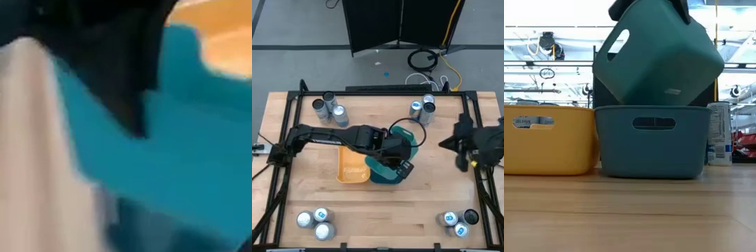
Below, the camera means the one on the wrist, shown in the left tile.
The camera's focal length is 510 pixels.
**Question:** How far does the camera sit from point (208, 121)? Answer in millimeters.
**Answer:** 237

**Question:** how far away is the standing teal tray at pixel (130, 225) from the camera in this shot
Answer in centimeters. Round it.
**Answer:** 42

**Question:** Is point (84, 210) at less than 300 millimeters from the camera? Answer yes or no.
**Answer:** no

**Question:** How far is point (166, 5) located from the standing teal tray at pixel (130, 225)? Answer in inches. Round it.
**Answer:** 9

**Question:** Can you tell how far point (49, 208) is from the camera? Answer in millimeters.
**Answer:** 494

